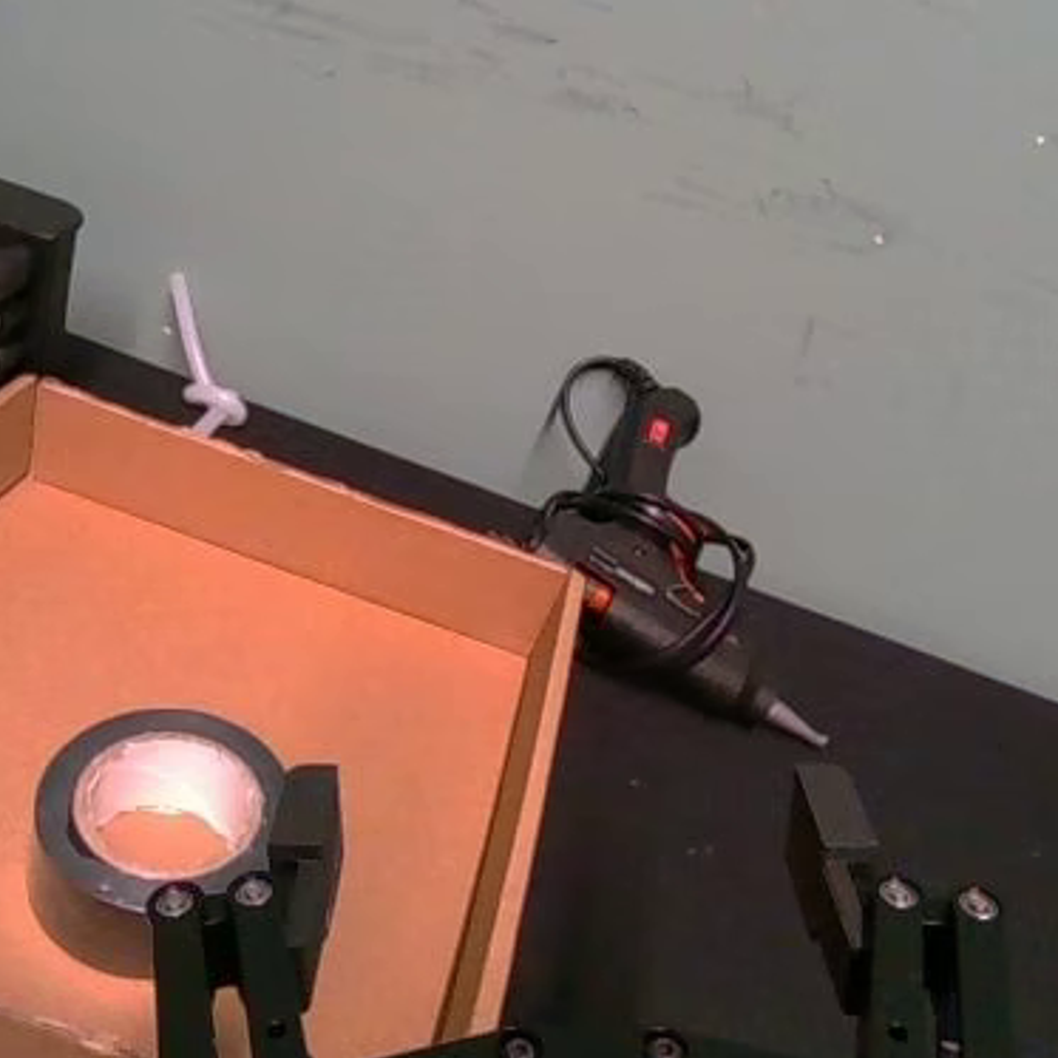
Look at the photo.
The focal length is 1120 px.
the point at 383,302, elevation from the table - 0.061 m
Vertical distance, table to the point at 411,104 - 0.140 m
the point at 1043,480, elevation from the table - 0.087 m
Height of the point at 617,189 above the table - 0.136 m
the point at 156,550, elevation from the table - 0.000 m
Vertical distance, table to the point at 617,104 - 0.165 m
